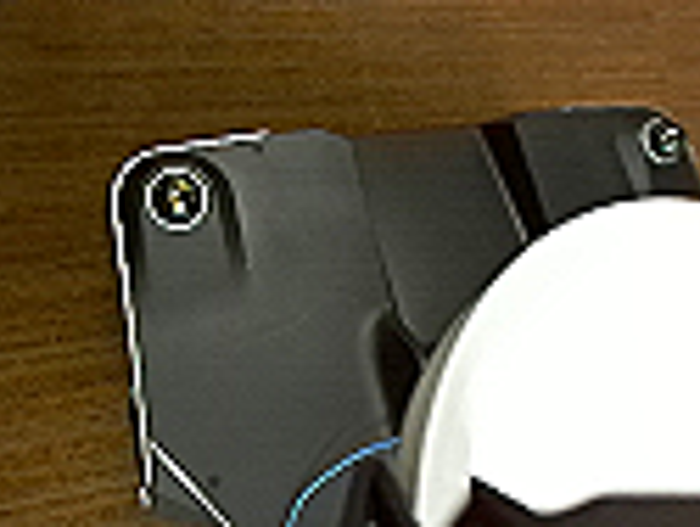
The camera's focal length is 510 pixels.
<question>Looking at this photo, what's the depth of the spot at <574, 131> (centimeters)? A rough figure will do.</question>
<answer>It's roughly 59 cm from the lens.</answer>
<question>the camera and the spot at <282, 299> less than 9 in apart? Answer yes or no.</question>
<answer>No.</answer>
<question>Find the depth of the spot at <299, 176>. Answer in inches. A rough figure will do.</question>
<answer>Roughly 19 in from the viewpoint.</answer>
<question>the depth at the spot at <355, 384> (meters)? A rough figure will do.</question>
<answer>Roughly 0.44 m.</answer>
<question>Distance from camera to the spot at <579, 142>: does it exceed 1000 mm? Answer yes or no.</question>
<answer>No.</answer>
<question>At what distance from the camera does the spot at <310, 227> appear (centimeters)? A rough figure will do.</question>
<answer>Roughly 47 cm.</answer>
